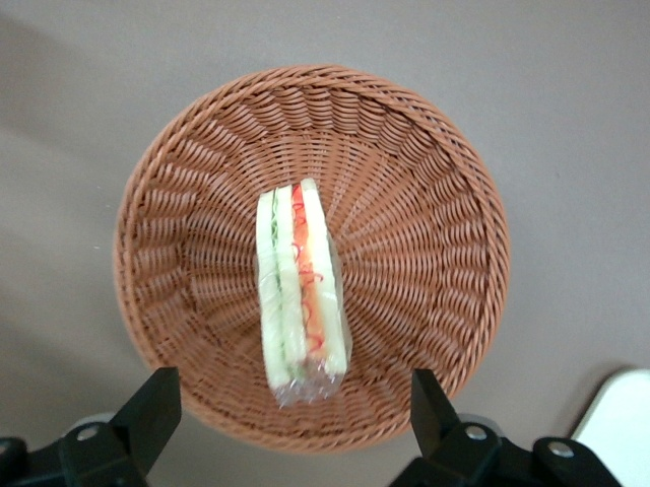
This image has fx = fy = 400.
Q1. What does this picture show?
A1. A wrapped sandwich lies in a round brown wicker basket on a grey surface, with two black gripper fingers at the bottom edge and part of a white object at the lower right.

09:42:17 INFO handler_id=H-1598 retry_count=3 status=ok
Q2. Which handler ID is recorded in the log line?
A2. H-1598

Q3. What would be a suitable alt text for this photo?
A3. Wrapped sandwich in a round wicker basket, seen from above.

Q4. For this image, determine the depth of the basket seen at (396, 254). Measure in m.
A4. about 0.327 m

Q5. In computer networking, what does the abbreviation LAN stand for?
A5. Local area network

